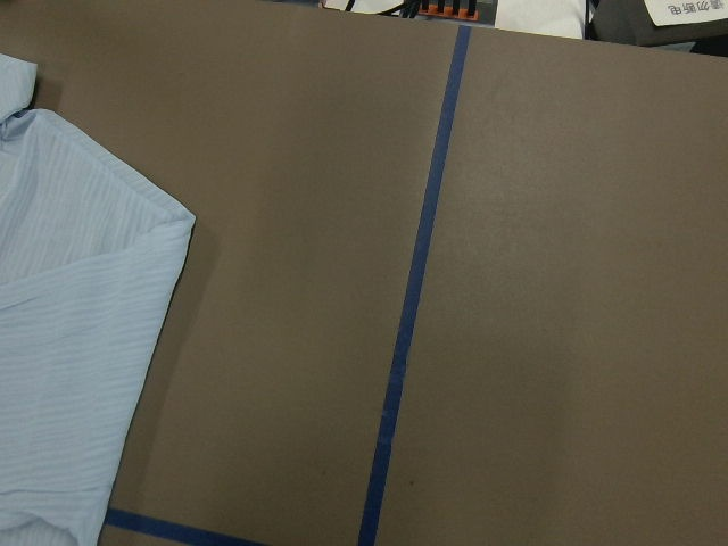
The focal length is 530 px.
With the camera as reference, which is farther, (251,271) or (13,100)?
(13,100)

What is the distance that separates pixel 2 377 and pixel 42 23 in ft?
0.97

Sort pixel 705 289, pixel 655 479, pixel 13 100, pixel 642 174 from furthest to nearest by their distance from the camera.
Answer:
pixel 13 100 → pixel 642 174 → pixel 705 289 → pixel 655 479

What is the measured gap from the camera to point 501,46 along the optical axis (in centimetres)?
41.2

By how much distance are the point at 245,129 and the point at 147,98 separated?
0.283 ft

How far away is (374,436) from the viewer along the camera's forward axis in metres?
0.33

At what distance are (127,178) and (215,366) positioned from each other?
0.530ft

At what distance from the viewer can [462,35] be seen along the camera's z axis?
41.7cm

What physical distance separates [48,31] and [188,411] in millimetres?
344

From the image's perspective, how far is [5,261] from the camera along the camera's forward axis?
38.2 centimetres

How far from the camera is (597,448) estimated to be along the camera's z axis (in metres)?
0.33

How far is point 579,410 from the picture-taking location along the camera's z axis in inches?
13.09

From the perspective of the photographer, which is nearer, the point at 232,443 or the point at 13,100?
the point at 232,443

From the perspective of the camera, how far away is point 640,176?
0.38m

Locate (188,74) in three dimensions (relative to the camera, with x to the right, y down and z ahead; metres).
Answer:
(-0.142, -0.158, 0.421)

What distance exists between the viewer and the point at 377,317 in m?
0.36

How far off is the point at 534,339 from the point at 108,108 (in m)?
0.37

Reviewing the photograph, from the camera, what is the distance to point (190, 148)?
401 millimetres

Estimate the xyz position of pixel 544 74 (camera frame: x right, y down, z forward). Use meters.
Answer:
(0.137, -0.151, 0.403)

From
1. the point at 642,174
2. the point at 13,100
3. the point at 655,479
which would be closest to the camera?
the point at 655,479

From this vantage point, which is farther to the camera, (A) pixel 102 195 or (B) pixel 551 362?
(A) pixel 102 195

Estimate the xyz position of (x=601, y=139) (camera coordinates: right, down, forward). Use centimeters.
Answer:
(17.3, -9.7, 38.5)

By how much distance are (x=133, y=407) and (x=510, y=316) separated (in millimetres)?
256
